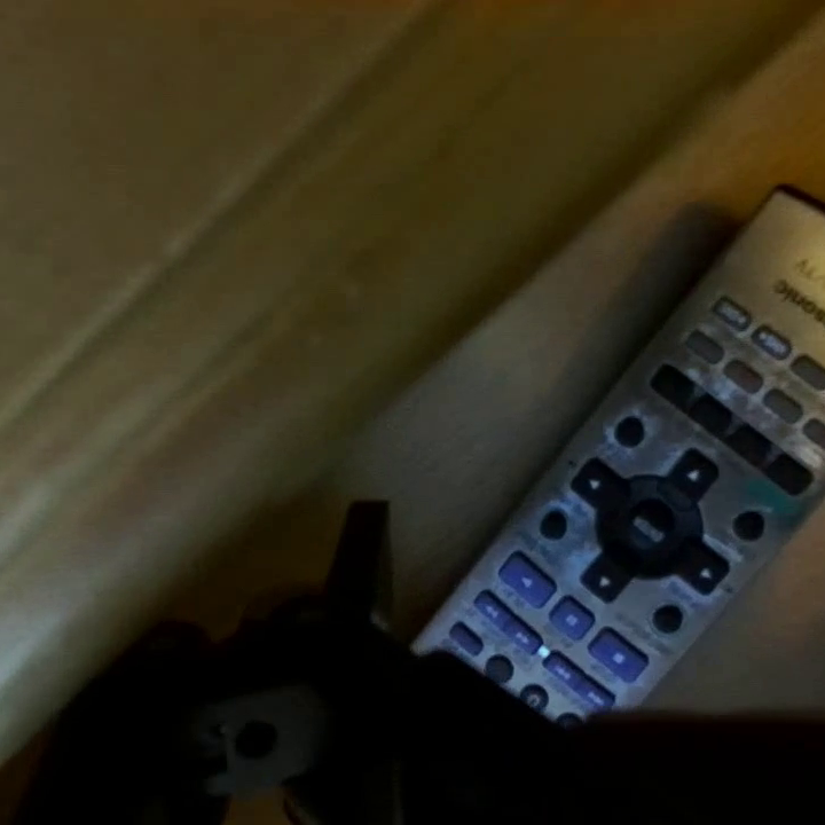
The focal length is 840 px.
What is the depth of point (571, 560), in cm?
18.8
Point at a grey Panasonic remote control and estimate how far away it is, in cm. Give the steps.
Position in the image: (809, 336)
Edge pixels: (601, 404), (777, 549)
Size in the image = sqrt((777 - 601)^2 + (549 - 404)^2) = 228 px
True size: about 4.9 cm
Distance from the camera = focal length * true size / size in the image = 840 * 4.9 / 228 = 18.1 cm
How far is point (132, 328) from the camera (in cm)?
6.2
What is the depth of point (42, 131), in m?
0.062
